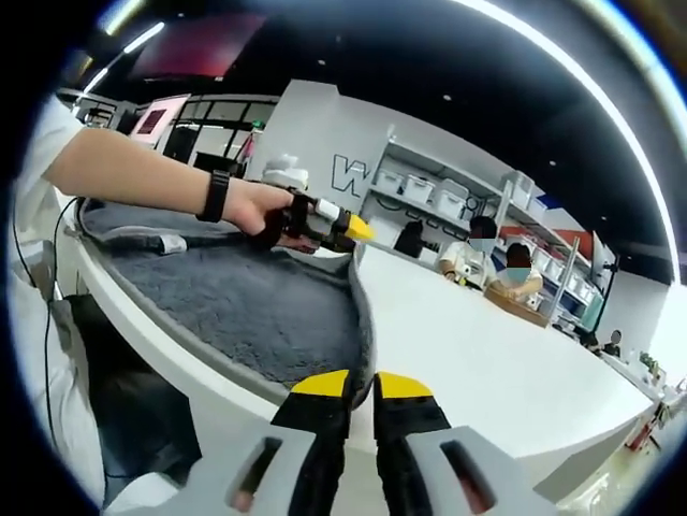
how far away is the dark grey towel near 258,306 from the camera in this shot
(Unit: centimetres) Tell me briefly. Close to 17.5 cm.
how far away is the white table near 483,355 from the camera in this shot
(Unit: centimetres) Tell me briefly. Close to 25.1 cm.
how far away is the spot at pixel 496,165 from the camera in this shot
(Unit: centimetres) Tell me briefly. Close to 263.7 cm.
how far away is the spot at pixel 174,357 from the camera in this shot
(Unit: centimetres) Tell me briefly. Close to 9.0 cm.
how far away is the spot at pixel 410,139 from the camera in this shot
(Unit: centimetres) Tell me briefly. Close to 262.9 cm.
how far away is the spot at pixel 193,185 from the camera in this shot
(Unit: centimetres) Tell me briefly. Close to 19.3 cm.
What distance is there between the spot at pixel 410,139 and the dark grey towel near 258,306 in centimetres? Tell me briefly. roughly 313.1 cm
